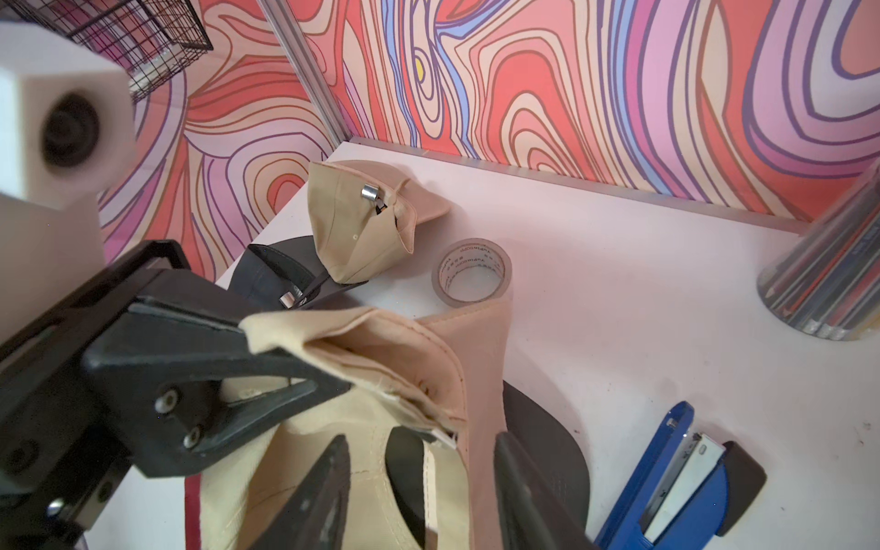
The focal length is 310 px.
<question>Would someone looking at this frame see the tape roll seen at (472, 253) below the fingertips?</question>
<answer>No.</answer>
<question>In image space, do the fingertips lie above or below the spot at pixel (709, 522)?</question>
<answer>Above.</answer>
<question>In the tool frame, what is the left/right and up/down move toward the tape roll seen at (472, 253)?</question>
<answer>5.9 cm to the right; 7.3 cm down.</answer>
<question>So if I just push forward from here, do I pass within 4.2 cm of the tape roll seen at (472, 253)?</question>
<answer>No.</answer>
